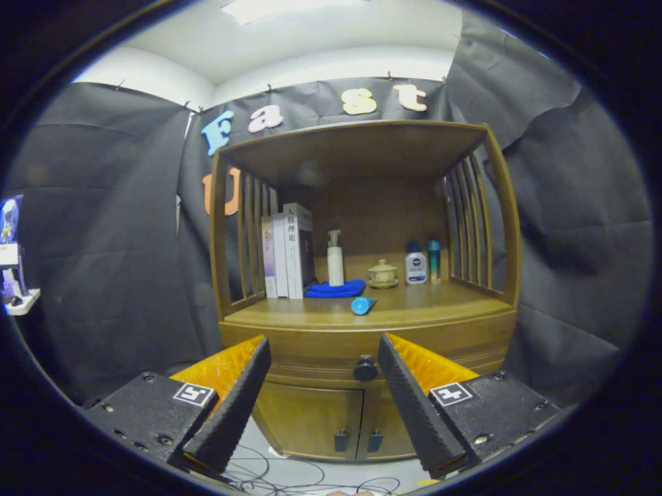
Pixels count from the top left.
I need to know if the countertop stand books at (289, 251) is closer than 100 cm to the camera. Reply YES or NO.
YES.

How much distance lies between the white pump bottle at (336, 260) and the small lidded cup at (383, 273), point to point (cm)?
~15.0 cm.

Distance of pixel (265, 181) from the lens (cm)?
~65.1 cm.

